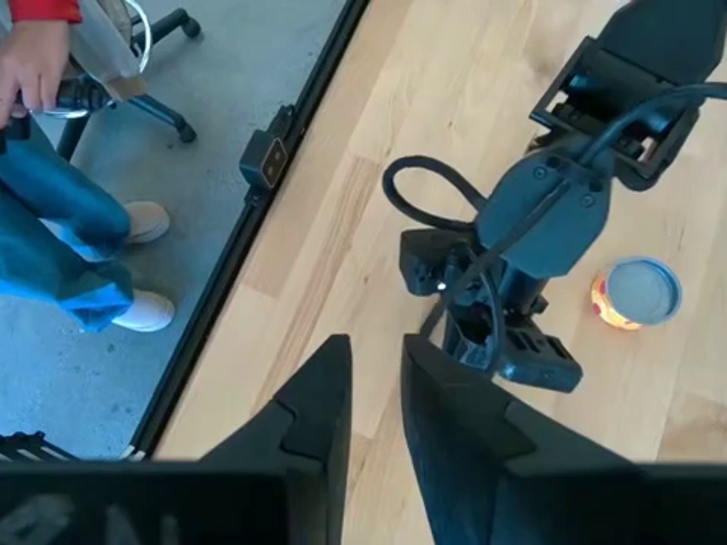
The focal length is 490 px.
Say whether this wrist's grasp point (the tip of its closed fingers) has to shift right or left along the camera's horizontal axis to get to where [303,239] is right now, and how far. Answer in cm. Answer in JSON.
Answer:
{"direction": "left", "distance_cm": 6.5}

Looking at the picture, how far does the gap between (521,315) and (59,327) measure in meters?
1.335

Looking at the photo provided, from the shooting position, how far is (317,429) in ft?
0.204

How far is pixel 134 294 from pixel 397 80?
89.6 centimetres

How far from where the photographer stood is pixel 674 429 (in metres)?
0.463

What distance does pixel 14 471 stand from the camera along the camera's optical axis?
0.103 ft

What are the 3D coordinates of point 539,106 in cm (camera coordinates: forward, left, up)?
(31.2, -10.8, 10.3)

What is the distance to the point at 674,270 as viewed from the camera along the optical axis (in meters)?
0.501

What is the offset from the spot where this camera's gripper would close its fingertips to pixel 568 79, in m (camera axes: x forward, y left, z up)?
(0.203, -0.125, 0.137)

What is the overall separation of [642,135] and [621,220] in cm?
23.9

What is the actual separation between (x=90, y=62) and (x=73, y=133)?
0.367 metres

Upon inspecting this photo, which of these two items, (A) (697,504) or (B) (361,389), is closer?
(A) (697,504)

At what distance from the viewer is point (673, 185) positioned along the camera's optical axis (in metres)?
0.524

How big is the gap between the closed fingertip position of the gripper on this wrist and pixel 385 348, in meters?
0.382

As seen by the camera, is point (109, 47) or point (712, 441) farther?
point (109, 47)

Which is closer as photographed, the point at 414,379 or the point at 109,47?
the point at 414,379

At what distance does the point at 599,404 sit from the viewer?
47.0 cm

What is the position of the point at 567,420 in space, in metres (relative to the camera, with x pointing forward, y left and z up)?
(0.467, -0.185, -0.135)

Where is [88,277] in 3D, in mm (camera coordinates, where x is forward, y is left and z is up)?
(1002, 590, -11)

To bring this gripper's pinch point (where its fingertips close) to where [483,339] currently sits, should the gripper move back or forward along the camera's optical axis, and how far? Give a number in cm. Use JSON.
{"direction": "forward", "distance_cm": 24.0}

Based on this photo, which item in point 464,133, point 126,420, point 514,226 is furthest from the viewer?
point 126,420

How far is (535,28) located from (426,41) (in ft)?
0.408

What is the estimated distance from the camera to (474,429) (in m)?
0.065

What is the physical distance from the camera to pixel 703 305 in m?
0.492

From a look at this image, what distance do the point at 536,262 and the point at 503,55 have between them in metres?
0.378

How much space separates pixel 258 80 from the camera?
149.0 centimetres

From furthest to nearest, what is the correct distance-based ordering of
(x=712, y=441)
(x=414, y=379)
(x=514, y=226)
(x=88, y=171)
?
(x=88, y=171), (x=712, y=441), (x=514, y=226), (x=414, y=379)
